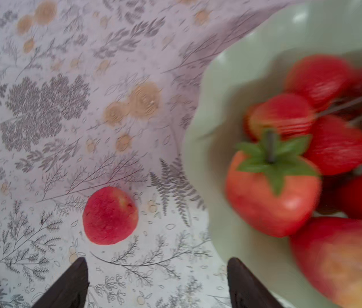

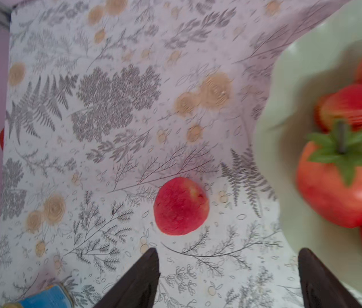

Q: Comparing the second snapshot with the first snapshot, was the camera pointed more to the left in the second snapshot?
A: yes
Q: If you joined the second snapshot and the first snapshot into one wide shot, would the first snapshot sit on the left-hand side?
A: no
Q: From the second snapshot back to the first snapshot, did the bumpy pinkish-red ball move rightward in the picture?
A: no
